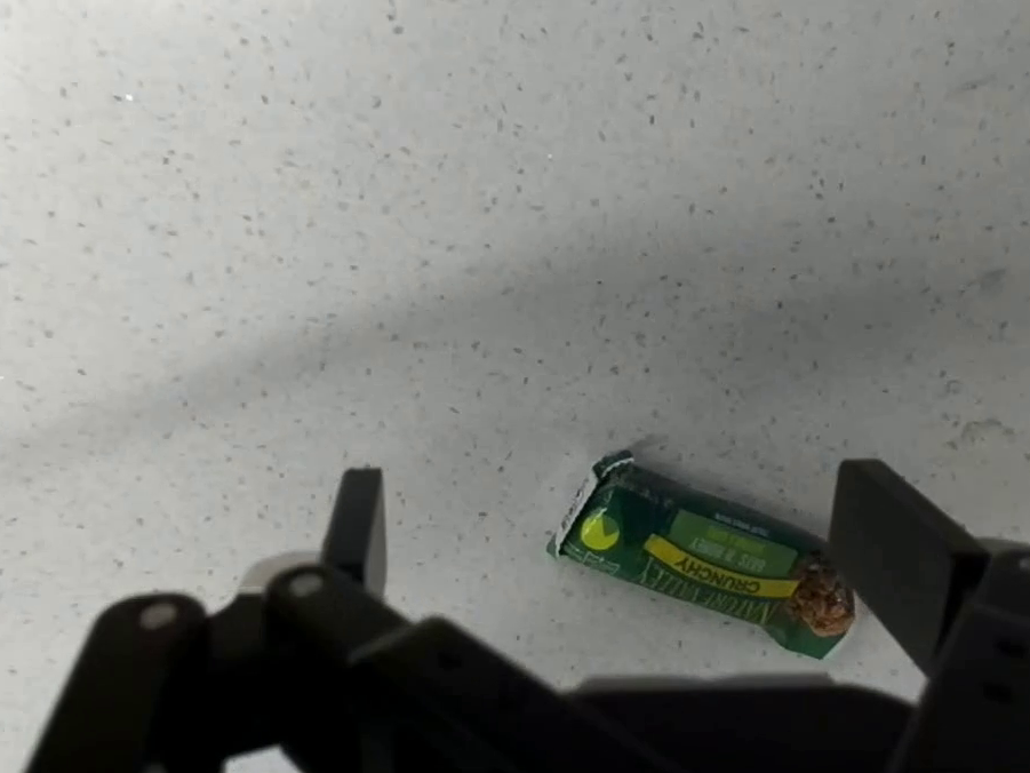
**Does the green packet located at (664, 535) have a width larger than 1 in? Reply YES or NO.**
YES

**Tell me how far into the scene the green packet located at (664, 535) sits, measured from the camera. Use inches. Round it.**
approx. 12 in

